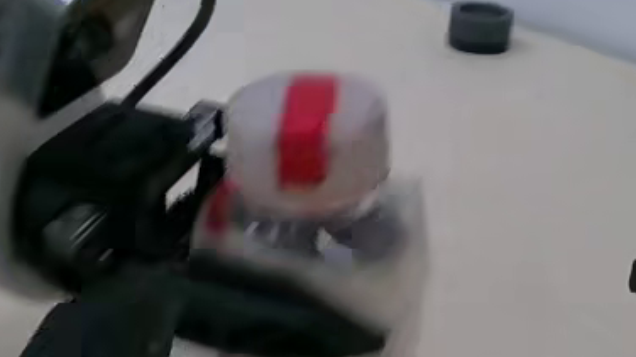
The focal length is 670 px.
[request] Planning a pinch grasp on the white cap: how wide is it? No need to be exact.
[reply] approximately 39 millimetres
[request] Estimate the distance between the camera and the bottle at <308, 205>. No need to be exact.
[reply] approximately 162 millimetres
